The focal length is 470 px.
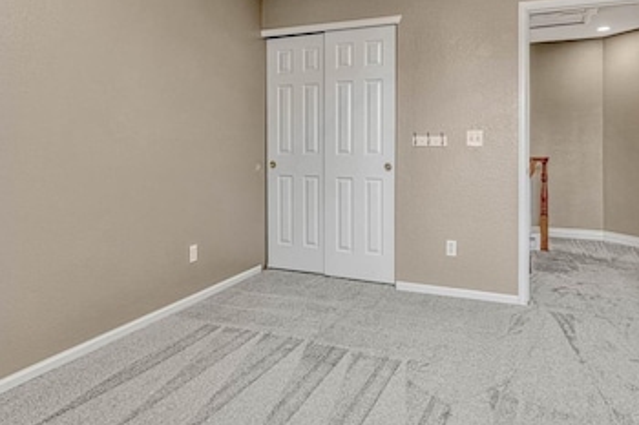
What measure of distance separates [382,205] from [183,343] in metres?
1.85

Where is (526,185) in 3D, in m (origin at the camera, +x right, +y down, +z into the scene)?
(1.48, -0.21, 3.37)

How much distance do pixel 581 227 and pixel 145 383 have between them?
5297mm

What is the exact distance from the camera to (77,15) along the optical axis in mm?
2405

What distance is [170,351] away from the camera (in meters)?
2.69

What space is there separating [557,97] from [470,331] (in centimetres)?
411

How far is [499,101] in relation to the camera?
11.0ft

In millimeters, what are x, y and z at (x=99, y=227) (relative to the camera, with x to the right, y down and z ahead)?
(-1240, 67, 2691)

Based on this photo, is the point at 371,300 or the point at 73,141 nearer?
the point at 73,141

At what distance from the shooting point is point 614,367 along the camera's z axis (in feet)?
8.08

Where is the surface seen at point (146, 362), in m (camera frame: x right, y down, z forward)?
(-0.90, 0.76, 2.57)

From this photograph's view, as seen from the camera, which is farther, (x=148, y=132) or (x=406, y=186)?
(x=406, y=186)

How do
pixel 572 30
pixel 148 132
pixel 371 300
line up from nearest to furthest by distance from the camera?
1. pixel 148 132
2. pixel 371 300
3. pixel 572 30

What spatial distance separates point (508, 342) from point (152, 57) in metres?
2.76

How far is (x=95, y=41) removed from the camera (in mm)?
2533

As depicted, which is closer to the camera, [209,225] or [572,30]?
[209,225]

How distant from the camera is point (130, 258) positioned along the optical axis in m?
2.92

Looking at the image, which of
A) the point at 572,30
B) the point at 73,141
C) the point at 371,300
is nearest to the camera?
the point at 73,141

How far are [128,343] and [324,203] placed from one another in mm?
1894

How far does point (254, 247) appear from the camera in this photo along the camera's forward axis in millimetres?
4180

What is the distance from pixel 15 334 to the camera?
2295 millimetres

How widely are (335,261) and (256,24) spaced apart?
2166 mm

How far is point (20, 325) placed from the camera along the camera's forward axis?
7.59 feet
